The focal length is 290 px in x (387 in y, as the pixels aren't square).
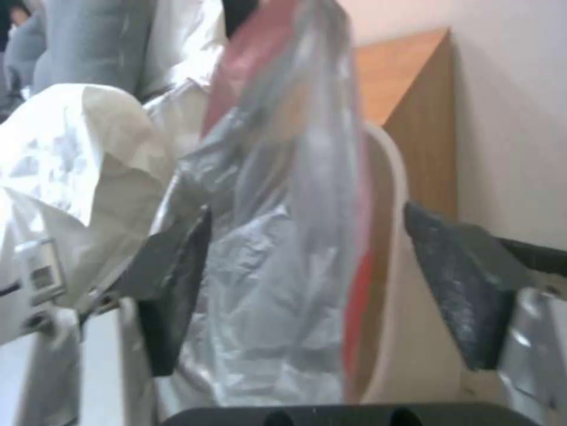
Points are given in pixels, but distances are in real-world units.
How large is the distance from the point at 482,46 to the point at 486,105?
0.297 ft

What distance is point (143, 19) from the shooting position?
18.66 inches

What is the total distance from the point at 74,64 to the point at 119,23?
0.09m

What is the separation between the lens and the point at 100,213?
14.93 inches

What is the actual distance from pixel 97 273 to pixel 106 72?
0.800 feet

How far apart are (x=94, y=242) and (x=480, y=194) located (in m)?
0.78

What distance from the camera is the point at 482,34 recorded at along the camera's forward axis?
539 mm

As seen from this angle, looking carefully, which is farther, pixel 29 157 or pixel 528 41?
pixel 528 41

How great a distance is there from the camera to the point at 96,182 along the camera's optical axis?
0.34 metres

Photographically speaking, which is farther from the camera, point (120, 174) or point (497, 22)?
point (497, 22)

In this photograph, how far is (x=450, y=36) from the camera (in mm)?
575

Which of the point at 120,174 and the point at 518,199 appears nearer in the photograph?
the point at 120,174

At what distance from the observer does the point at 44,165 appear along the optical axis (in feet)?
1.14

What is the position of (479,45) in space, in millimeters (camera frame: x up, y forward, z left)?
(242, 549, -377)

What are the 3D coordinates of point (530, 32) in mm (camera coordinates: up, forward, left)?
(233, 493, -428)

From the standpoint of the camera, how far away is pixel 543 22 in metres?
0.48

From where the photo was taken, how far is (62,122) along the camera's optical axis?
344 millimetres
